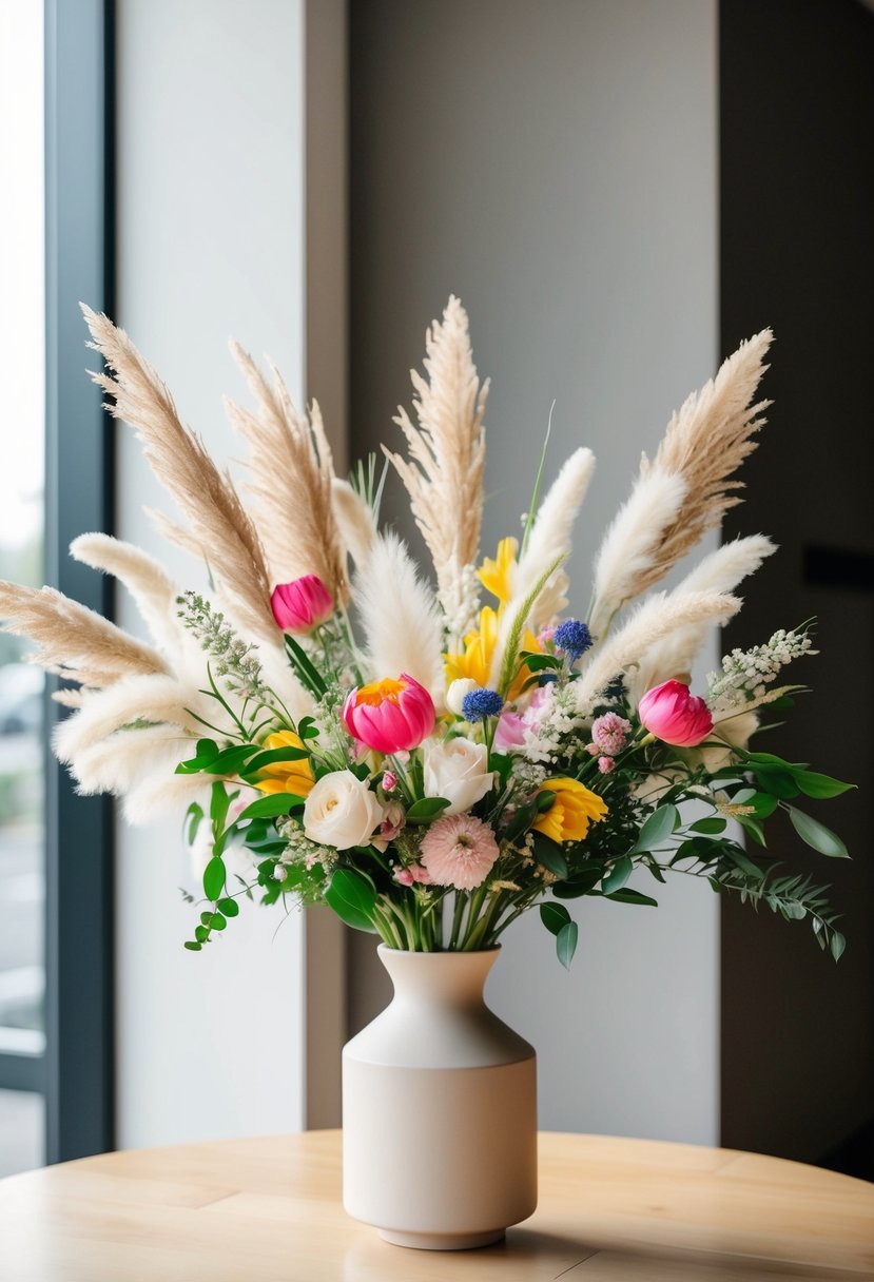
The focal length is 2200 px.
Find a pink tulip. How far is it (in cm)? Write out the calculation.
Pixel: (390, 714)
Opposite edges: (344, 716), (434, 712)
Size in the image = sqrt((434 - 344)^2 + (716 - 712)^2) = 90 px
Real size: about 5.9 cm
Depth = focal length * real size / size in the image = 2200 * 5.9 / 90 = 144.2 cm
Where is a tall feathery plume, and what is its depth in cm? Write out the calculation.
Pixel: (447, 463)
Opposite edges: (450, 298), (452, 645)
Size in the image = sqrt((452 - 450)^2 + (645 - 298)^2) = 347 px
Real size: about 25.5 cm
Depth = focal length * real size / size in the image = 2200 * 25.5 / 347 = 161.7 cm
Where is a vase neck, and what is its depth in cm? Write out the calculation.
Pixel: (439, 975)
Opposite edges: (386, 969), (486, 978)
Size in the image = sqrt((486 - 386)^2 + (978 - 969)^2) = 100 px
Real size: about 6.9 cm
Depth = focal length * real size / size in the image = 2200 * 6.9 / 100 = 151.8 cm
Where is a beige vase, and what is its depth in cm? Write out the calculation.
Pixel: (439, 1109)
Opposite edges: (435, 953), (444, 1247)
Size in the image = sqrt((444 - 435)^2 + (1247 - 953)^2) = 294 px
Real size: about 20.2 cm
Depth = focal length * real size / size in the image = 2200 * 20.2 / 294 = 151.2 cm
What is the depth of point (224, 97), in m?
2.13
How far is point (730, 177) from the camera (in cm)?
202.3
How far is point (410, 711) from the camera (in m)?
1.43
